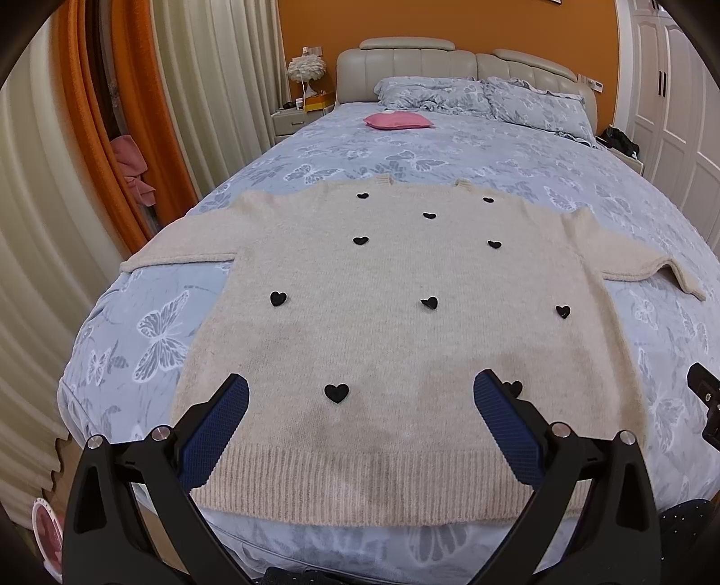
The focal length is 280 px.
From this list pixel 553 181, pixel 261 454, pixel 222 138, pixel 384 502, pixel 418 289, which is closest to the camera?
pixel 384 502

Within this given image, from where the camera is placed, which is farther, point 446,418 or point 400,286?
point 400,286

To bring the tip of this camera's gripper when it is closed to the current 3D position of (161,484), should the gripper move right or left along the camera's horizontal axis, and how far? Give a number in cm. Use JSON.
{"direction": "left", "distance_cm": 4.7}

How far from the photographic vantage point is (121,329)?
289 millimetres

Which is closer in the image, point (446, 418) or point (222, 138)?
point (446, 418)

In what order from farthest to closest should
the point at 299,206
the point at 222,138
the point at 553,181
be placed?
the point at 222,138 → the point at 553,181 → the point at 299,206

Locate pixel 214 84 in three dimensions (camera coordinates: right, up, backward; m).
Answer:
(-0.775, 1.120, -1.029)

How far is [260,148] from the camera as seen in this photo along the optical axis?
61.84 inches

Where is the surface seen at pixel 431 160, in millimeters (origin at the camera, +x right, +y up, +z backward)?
(176, 316, -600)

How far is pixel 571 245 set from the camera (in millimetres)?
331

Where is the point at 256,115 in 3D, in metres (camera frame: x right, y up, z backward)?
(-0.668, 1.159, -1.464)

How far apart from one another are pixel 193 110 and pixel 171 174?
0.37m

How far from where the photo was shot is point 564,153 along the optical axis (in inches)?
29.92

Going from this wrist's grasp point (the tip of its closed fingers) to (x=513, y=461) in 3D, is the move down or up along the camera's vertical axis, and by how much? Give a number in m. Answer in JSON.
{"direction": "down", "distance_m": 0.019}

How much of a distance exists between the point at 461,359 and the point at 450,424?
0.200ft

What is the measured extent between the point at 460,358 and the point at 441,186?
0.36m

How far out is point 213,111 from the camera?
1108 mm

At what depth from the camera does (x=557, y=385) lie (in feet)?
0.64

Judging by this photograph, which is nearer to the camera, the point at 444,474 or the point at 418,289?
the point at 444,474

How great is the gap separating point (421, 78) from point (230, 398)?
1.76 m

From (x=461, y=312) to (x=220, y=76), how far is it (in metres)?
1.65

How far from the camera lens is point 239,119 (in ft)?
4.36

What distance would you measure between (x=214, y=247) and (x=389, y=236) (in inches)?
10.69

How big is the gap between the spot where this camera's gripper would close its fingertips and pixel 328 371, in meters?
0.11

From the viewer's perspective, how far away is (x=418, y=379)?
0.22m

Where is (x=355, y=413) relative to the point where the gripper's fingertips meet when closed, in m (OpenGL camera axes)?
(-0.002, -0.060, -0.071)

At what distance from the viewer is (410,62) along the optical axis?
1.26 metres
